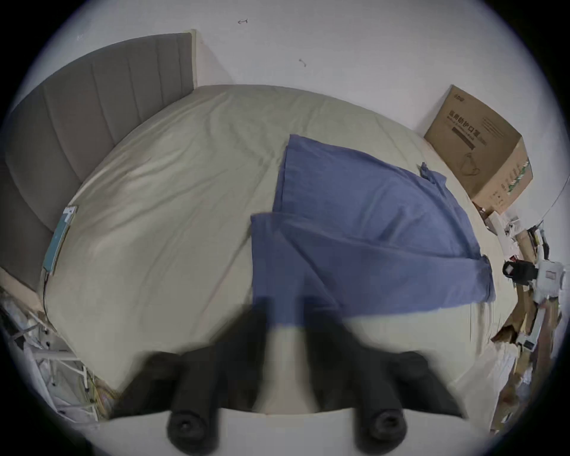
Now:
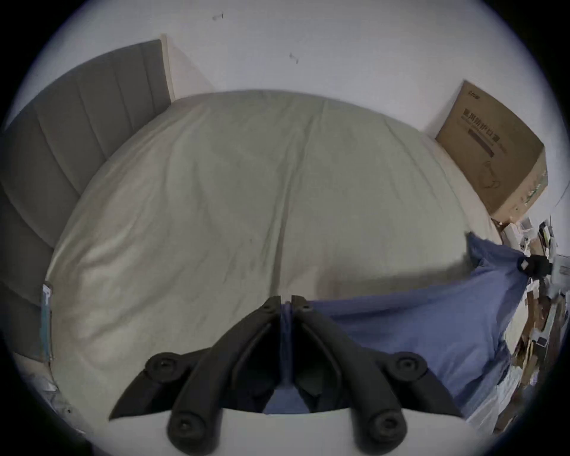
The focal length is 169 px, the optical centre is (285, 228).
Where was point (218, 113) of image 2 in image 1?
[241, 98]
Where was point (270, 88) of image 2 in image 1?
[280, 84]
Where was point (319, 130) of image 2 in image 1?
[319, 115]
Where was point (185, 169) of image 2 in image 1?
[223, 127]
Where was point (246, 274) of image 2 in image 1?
[270, 175]
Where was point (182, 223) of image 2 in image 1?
[224, 151]
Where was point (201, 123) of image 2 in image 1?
[228, 103]
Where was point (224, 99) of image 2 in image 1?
[243, 89]
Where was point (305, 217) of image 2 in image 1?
[307, 155]
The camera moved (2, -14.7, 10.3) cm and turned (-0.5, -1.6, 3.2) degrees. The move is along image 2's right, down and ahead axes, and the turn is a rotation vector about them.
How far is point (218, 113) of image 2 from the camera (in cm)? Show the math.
Match in image 1: (241, 98)
Lens distortion: too large to triangulate
Depth ≈ 41.6 cm
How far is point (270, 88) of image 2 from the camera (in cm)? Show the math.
Match in image 1: (280, 84)
Lens distortion: too large to triangulate
Depth ≈ 59.8 cm
